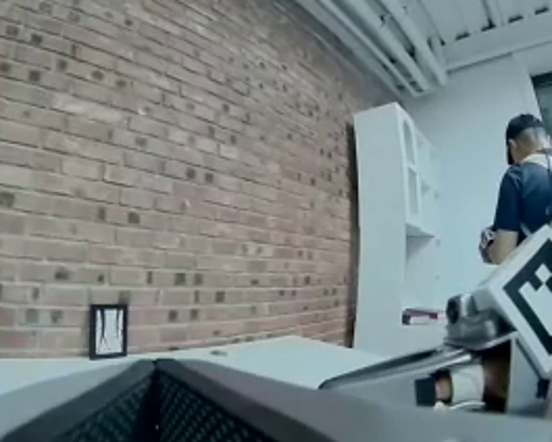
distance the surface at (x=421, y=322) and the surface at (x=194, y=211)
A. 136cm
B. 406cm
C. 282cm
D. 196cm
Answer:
A.
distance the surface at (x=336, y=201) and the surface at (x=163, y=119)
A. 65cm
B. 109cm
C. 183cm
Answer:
B.
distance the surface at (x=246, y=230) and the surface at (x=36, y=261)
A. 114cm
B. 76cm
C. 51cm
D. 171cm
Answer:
B.
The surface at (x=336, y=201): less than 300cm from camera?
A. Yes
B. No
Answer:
A.
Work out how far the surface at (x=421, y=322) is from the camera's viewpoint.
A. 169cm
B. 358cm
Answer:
A.
